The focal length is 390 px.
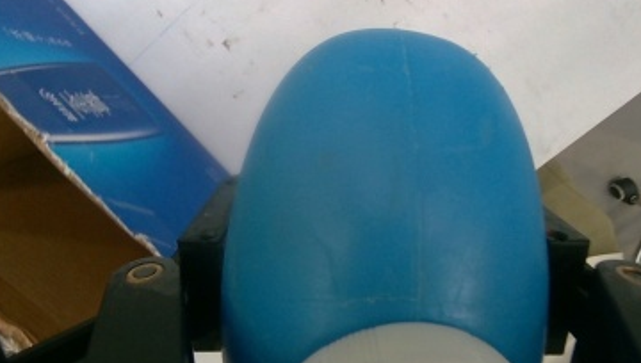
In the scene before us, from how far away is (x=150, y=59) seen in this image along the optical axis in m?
0.326

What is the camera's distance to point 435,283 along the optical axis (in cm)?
6.2

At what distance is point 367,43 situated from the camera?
84 mm

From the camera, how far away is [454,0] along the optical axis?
314mm

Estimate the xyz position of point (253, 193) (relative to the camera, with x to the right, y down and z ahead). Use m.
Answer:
(-0.013, 0.002, 0.074)

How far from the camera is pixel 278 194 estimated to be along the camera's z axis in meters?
0.070

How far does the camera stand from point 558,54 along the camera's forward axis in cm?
32.6

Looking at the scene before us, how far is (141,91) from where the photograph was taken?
1.028ft

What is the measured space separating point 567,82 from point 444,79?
32.4cm

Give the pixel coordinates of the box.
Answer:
(56, 164)

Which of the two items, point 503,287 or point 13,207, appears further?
point 13,207

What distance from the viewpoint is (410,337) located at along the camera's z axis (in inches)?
2.20

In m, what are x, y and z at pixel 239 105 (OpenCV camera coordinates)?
(-0.070, -0.066, 0.336)

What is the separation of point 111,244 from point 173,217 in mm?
127

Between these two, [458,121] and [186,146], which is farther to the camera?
[186,146]

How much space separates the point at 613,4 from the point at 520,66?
89 mm
